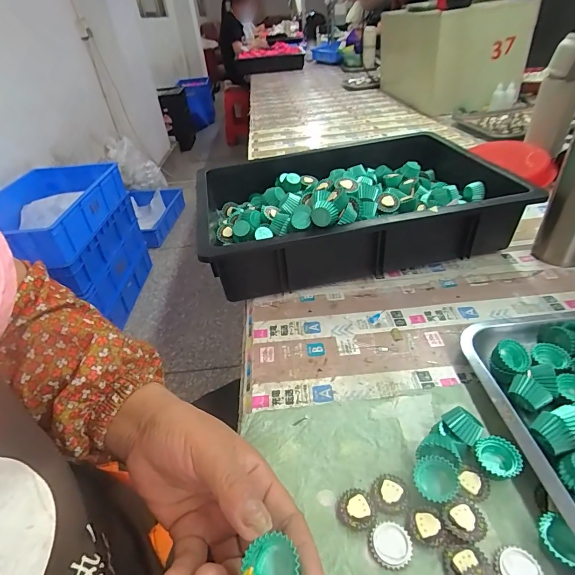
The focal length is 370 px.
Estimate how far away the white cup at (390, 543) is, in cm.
25.7
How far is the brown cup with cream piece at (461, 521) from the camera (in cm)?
26.0
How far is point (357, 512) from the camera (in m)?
0.27
